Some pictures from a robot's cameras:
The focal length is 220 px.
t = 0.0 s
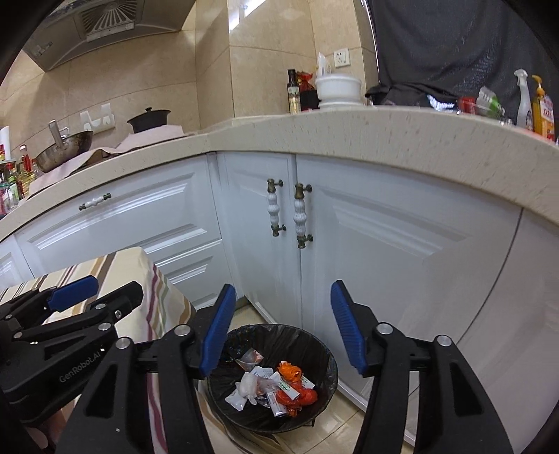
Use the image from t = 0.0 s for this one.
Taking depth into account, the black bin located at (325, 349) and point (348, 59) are 105 cm apart.
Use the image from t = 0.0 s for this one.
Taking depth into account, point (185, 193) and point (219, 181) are 12 cm apart.
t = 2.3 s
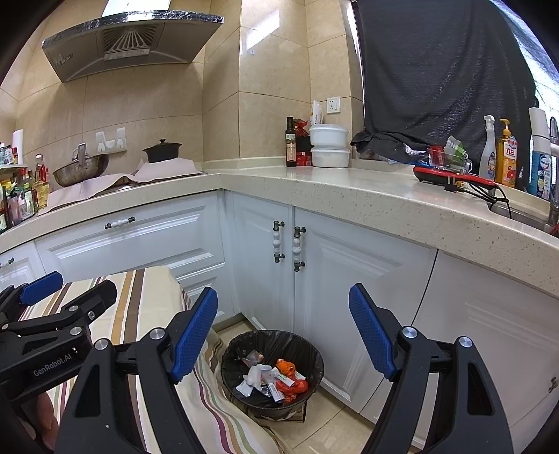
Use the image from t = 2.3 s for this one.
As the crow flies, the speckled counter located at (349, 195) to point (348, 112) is 78 cm.
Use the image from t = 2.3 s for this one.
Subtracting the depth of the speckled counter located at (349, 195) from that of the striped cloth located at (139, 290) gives 8 cm.
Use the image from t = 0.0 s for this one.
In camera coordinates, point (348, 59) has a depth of 66 cm.
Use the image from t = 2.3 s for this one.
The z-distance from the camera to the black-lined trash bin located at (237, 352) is 56 cm.
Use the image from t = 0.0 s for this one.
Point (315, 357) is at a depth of 43 cm.
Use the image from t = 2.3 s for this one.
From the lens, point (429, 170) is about 50 cm away.
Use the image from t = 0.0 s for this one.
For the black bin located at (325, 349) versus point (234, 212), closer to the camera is the black bin located at (325, 349).
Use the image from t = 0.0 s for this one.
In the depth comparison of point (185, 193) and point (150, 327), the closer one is point (150, 327).
